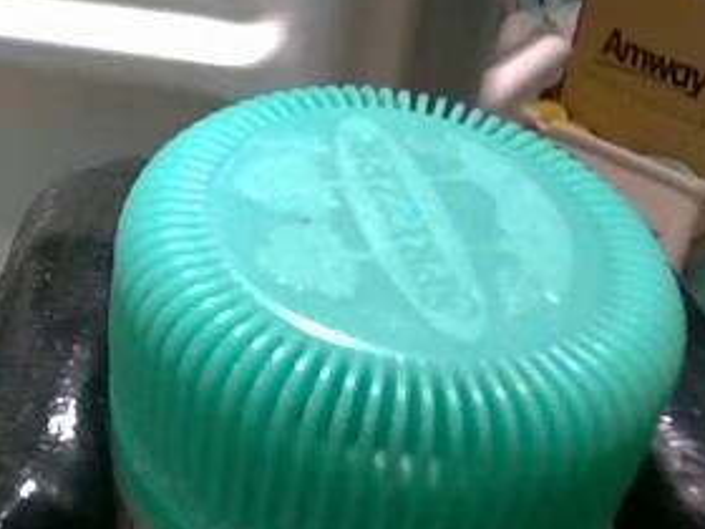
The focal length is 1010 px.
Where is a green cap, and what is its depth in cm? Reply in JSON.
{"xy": [399, 328], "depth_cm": 5.7}
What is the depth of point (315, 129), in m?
0.070
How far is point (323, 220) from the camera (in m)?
0.063
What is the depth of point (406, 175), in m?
0.067
